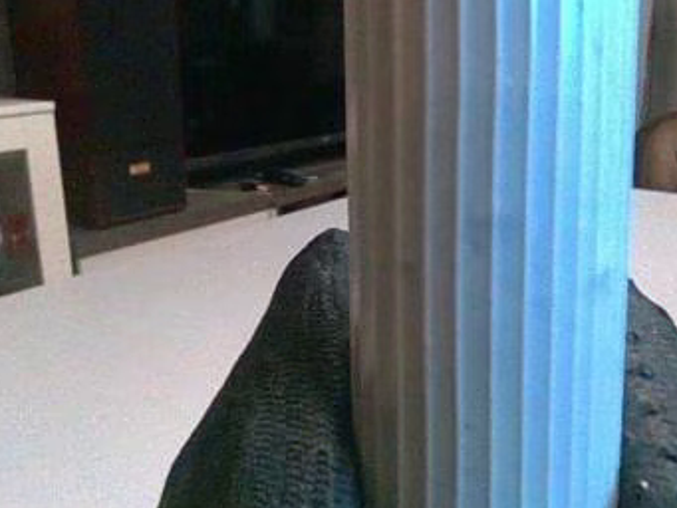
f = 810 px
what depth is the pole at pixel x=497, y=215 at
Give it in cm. Roughly 5.8 cm.
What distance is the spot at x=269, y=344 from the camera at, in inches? Roughly 2.8 in.
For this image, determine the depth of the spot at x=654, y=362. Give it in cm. Roughly 6.8 cm.
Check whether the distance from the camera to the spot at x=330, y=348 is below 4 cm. No.
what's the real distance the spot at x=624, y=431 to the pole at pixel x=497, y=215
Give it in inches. Roughly 0.9 in.
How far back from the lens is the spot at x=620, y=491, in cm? Roughly 6.3 cm.
